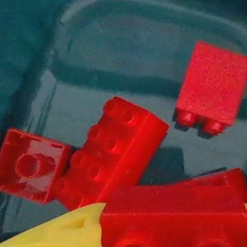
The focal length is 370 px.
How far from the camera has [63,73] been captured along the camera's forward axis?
23.3 cm

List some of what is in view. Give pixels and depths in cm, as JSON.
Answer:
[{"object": "red lego", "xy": [174, 240], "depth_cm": 6.7}]

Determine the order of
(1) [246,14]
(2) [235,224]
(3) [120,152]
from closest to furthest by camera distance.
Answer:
1. (2) [235,224]
2. (3) [120,152]
3. (1) [246,14]

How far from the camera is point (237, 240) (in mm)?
70

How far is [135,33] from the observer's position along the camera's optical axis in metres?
0.231

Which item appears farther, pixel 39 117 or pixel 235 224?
pixel 39 117

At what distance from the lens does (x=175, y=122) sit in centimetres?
22.3

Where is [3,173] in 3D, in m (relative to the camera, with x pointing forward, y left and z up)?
(0.206, 0.061, -0.025)

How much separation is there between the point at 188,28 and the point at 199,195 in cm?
17.0

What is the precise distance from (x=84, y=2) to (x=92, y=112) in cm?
7.0

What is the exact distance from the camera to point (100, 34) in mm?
233

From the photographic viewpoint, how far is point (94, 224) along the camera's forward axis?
0.082 m

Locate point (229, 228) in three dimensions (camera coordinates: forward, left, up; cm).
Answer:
(6.7, -1.9, -1.9)

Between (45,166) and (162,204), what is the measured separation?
140 millimetres

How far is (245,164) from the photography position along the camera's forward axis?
0.706 ft

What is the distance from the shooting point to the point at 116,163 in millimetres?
192

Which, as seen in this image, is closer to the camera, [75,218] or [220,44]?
[75,218]

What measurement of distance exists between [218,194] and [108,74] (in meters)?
0.162
